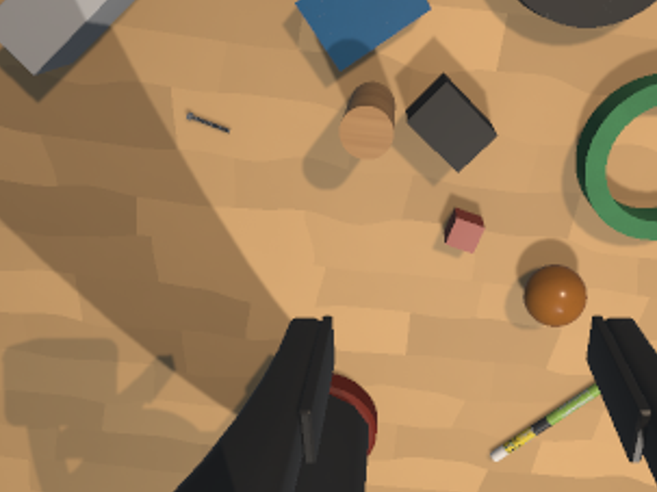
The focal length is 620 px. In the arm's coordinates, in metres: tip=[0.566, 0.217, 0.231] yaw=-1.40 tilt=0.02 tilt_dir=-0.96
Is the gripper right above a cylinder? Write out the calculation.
Cylinder: pixel (369, 122)
Spot straight below the gripper: (423, 88)
Error right in the image ≈ -0.030 m
Error up in the image ≈ -0.004 m
Image right, in the arm's axes = (cos(yaw), sin(yaw)) = (cos(-1.40), sin(-1.40)) = (0.170, -0.985)
Image up, in the arm's axes = (-sin(yaw), cos(yaw)) = (0.985, 0.170)
Move = error right × image right + error up × image up = -0.030 × (0.170, -0.985) + (-0.004) × (0.985, 0.170) = (-0.009, 0.029) m
New position = tip + move = (0.566, 0.217) + (-0.009, 0.029) = (0.557, 0.246) m
Distance to move = √((-0.009)² + 0.029²) = 0.030 m
Lined up (within 0.02 m)? 0.030 ≥ 0.02, so no
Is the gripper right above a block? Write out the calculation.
Block: pixel (449, 122)
Spot straight below the gripper: (423, 88)
Error right in the image ≈ 0.015 m
Error up in the image ≈ -0.013 m
Image right, in the arm's axes = (cos(yaw), sin(yaw)) = (cos(-1.40), sin(-1.40)) = (0.170, -0.985)
Image up, in the arm's axes = (-sin(yaw), cos(yaw)) = (0.985, 0.170)
Move = error right × image right + error up × image up = 0.015 × (0.170, -0.985) + (-0.013) × (0.985, 0.170) = (-0.010, -0.017) m
New position = tip + move = (0.566, 0.217) + (-0.010, -0.017) = (0.556, 0.200) m
Distance to move = √((-0.010)² + (-0.017)²) = 0.01972 m
Lined up (within 0.02 m)? 0.01972 < 0.02, so yes
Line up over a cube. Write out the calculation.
Cube: pixel (462, 230)
Spot straight below the gripper: (423, 88)
Error right in the image ≈ 0.026 m
Error up in the image ≈ -0.087 m
Image right, in the arm's axes = (cos(yaw), sin(yaw)) = (cos(-1.40), sin(-1.40)) = (0.170, -0.985)
Image up, in the arm's axes = (-sin(yaw), cos(yaw)) = (0.985, 0.170)
Move = error right × image right + error up × image up = 0.026 × (0.170, -0.985) + (-0.087) × (0.985, 0.170) = (-0.081, -0.040) m
New position = tip + move = (0.566, 0.217) + (-0.081, -0.040) = (0.485, 0.177) m
Distance to move = √((-0.081)² + (-0.040)²) = 0.090 m
Already lined up (within 0.02 m)? 0.090 ≥ 0.02, so no
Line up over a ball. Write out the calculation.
Ball: pixel (556, 295)
Spot straight below the gripper: (423, 88)
Error right in the image ≈ 0.086 m
Error up in the image ≈ -0.125 m
Image right, in the arm's axes = (cos(yaw), sin(yaw)) = (cos(-1.40), sin(-1.40)) = (0.170, -0.985)
Image up, in the arm's axes = (-sin(yaw), cos(yaw)) = (0.985, 0.170)
Move = error right × image right + error up × image up = 0.086 × (0.170, -0.985) + (-0.125) × (0.985, 0.170) = (-0.109, -0.106) m
New position = tip + move = (0.566, 0.217) + (-0.109, -0.106) = (0.457, 0.111) m
Distance to move = √((-0.109)² + (-0.106)²) = 0.152 m
Already lined up (within 0.02 m)? 0.152 ≥ 0.02, so no
